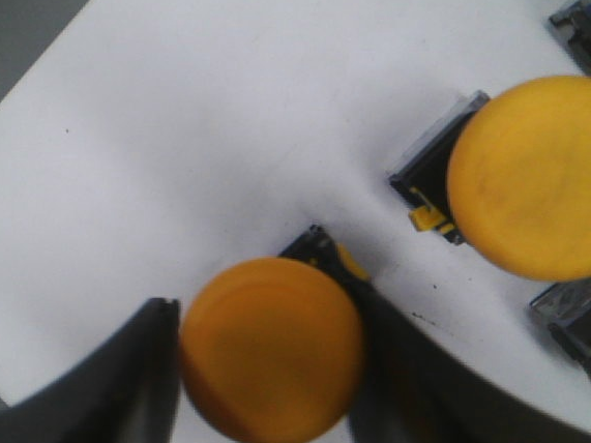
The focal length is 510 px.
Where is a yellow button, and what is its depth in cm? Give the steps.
Location: (519, 187)
Endpoints: (519, 85), (519, 273)
Apparent size = 273 - 85 = 188 px
Actual size ≈ 3.5 cm
Depth = focal length * actual size / apparent size = 510 * 3.5 / 188 = 9.5 cm
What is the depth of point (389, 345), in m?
0.09
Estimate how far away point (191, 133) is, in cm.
17.3
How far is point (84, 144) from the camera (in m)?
0.18
